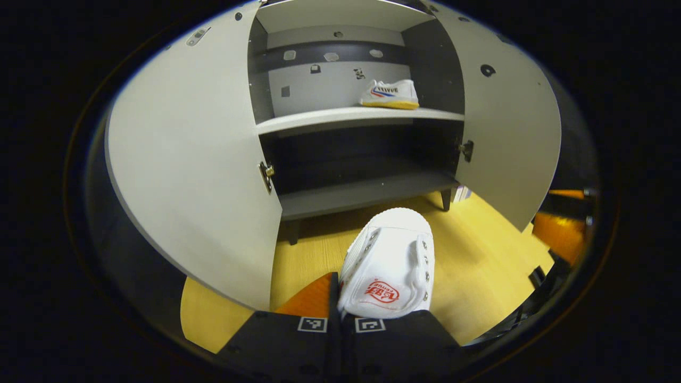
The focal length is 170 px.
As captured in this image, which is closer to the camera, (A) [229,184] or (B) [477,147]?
(A) [229,184]

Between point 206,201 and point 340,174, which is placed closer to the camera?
point 206,201

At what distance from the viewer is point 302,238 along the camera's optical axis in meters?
0.430

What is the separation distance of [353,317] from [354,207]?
28.3cm

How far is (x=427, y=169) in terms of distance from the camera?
447 millimetres

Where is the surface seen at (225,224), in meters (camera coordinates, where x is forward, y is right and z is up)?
(0.140, -0.115, -0.034)

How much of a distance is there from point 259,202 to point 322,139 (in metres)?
0.357

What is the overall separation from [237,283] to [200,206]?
3.72 inches

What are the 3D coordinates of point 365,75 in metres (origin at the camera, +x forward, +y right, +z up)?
(0.429, 0.084, 0.444)

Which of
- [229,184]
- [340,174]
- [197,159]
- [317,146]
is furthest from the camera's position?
[317,146]

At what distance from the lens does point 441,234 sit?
0.382 m

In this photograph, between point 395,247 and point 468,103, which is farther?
point 468,103

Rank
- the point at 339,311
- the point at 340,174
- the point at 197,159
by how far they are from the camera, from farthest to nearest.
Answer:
the point at 340,174
the point at 197,159
the point at 339,311

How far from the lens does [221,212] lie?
0.449 feet

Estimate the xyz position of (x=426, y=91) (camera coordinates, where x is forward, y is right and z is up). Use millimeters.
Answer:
(383, 267, 359)

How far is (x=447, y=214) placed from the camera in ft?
1.444

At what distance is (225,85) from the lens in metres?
0.131

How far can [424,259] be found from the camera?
10.3 centimetres

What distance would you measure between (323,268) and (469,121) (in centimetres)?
50.9

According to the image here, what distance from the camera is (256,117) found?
0.298m

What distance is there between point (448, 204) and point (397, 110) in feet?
1.132

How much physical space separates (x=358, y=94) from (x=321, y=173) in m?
0.327

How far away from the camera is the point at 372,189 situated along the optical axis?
1.262 ft
